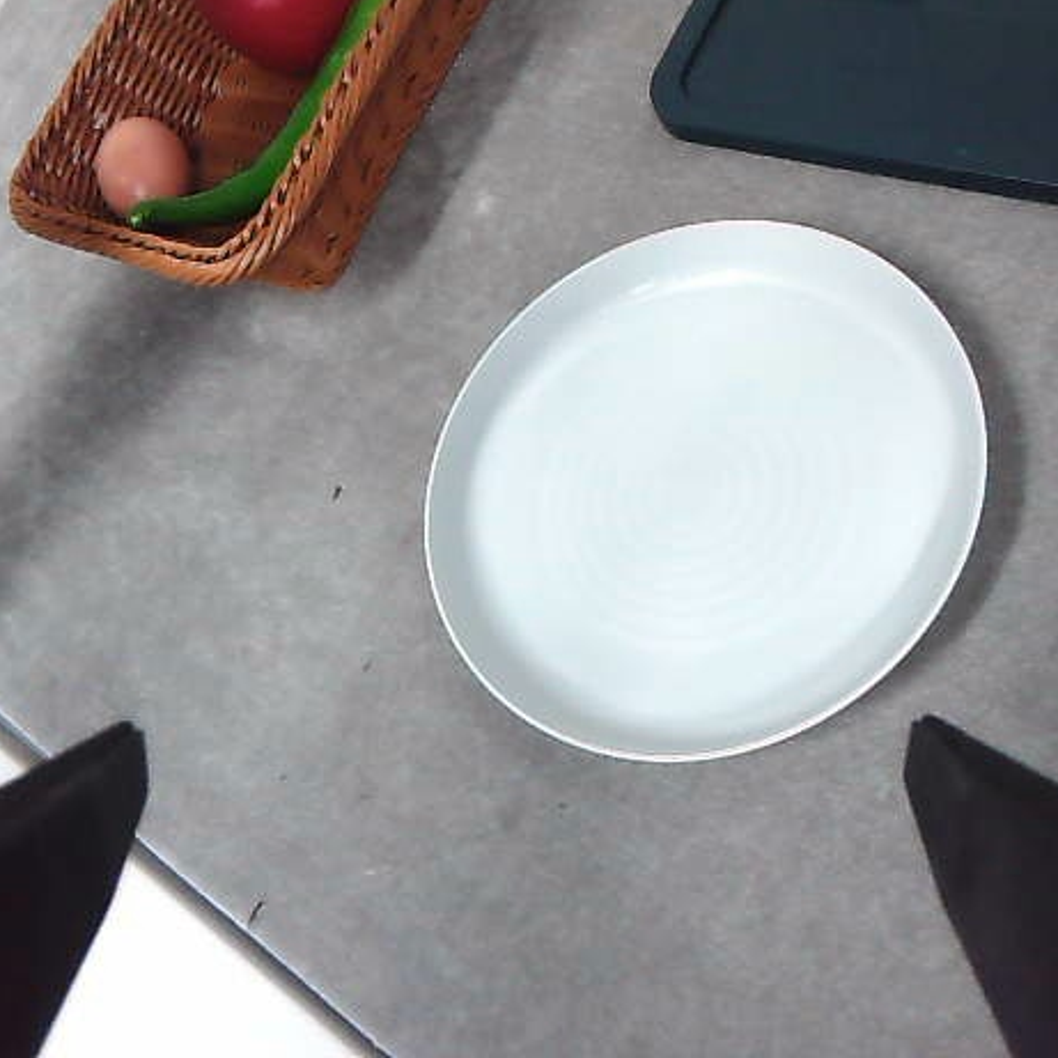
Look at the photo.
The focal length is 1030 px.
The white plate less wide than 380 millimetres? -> yes
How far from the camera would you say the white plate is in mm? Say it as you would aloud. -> three hundred forty-two millimetres
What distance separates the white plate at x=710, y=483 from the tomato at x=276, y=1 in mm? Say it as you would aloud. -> three hundred seven millimetres
